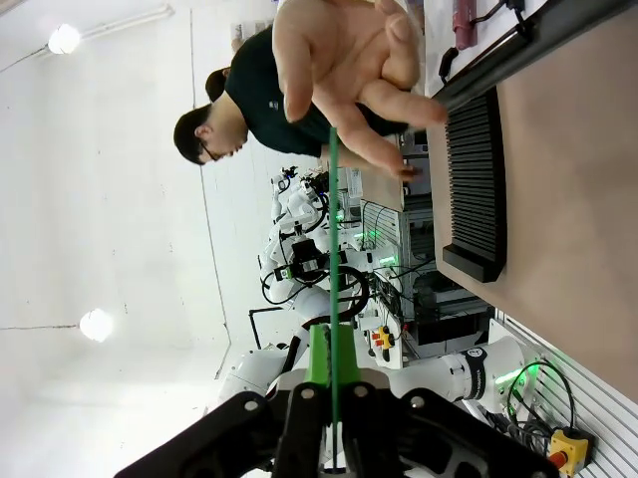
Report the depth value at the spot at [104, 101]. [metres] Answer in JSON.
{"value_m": 4.328}
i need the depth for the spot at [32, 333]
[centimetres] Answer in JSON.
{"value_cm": 436.2}
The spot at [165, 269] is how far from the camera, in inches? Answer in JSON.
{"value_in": 197.4}
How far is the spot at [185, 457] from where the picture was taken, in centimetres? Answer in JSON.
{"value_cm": 7.9}
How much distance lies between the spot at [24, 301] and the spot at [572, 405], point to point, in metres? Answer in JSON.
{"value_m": 6.816}
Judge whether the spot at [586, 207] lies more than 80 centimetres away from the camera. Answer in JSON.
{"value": false}
